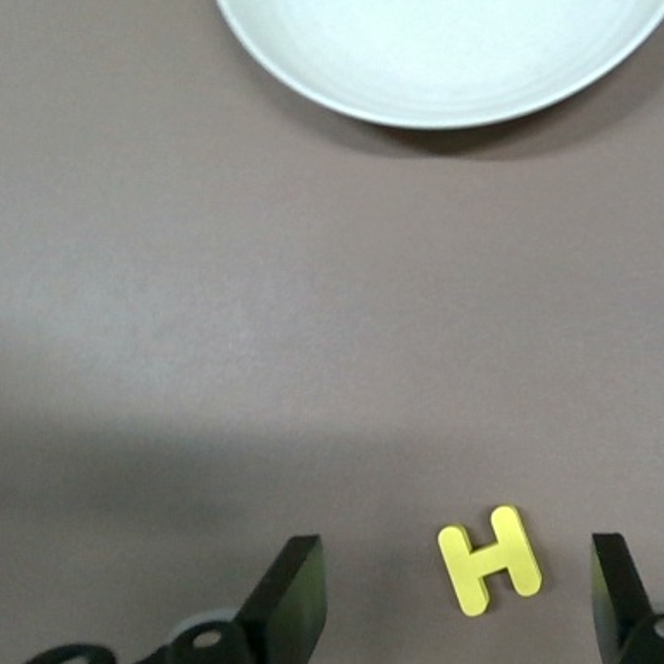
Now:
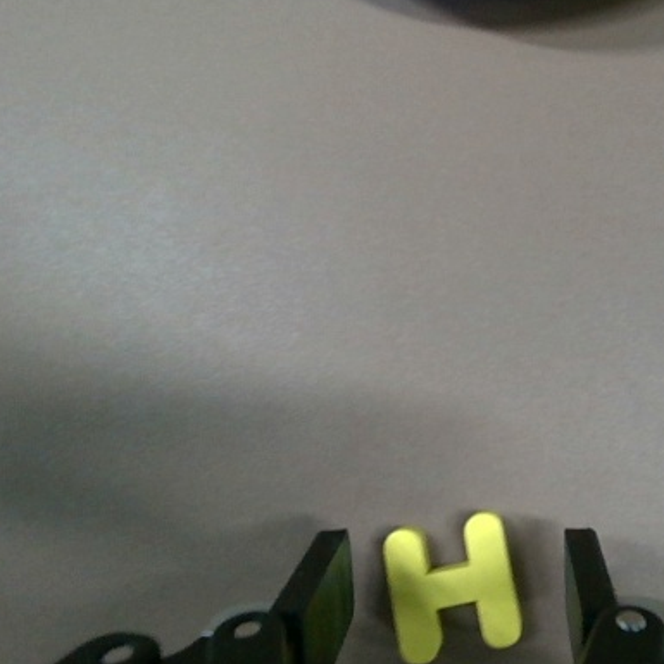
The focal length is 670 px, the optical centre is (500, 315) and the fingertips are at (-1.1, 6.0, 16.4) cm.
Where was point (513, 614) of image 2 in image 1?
[534, 573]
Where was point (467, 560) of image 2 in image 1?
[496, 540]
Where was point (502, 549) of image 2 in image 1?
[520, 529]
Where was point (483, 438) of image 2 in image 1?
[491, 453]
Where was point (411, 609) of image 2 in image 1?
[463, 579]
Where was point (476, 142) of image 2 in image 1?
[450, 239]
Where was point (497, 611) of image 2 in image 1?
[522, 572]
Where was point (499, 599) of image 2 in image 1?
[522, 564]
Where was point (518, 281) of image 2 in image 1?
[499, 336]
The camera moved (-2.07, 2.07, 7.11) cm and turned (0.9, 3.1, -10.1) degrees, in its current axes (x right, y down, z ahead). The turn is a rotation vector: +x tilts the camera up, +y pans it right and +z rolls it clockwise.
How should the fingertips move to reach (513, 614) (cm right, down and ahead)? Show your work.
In image 1: (534, 573)
Lens distortion: small
Corrected for the turn = (534, 573) rotated by (-0.9, -3.1, 10.1) degrees = (451, 584)
Disparity in x = 451 - 513 = -62 px
Pixels from centre = 451 - 500 = -49 px
Depth = (focal length × move right - pixels from centre × move ahead) / disparity = (670 × (-2.07) - (-49) × 7.11) / (-62) = (-1386.9 - (-348.39)) / (-62) = -1038.51 / (-62) = 16.8 cm
Right of the camera = (x - centre x) × depth / focal length = (513 - 500) × 16.8 / 670 = 0.3 cm
Down from the camera = (y - centre y) × depth / focal length = (614 - 315) × 16.8 / 670 = 7.5 cm
Offset = (right, down, depth) - fingertips = (0.3, 7.5, 16.8) - (-1.1, 6.0, 16.4) = (1.4, 1.5, 0.4) cm
Between the fingers? maybe
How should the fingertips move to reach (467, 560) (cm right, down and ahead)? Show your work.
In image 1: (496, 540)
Lens distortion: small
Corrected for the turn = (496, 540) rotated by (-0.9, -3.1, 10.1) degrees = (419, 545)
Disparity in x = 419 - 467 = -48 px
Pixels from centre = 419 - 500 = -81 px
Depth = (focal length × move right - pixels from centre × move ahead) / disparity = (670 × (-2.07) - (-81) × 7.11) / (-48) = (-1386.9 - (-575.91)) / (-48) = -810.99 / (-48) = 16.9 cm
Right of the camera = (x - centre x) × depth / focal length = (467 - 500) × 16.9 / 670 = -0.8 cm
Down from the camera = (y - centre y) × depth / focal length = (560 - 315) × 16.9 / 670 = 6.2 cm
Offset = (right, down, depth) - fingertips = (-0.8, 6.2, 16.9) - (-1.1, 6.0, 16.4) = (0.3, 0.2, 0.5) cm
Between the fingers? maybe
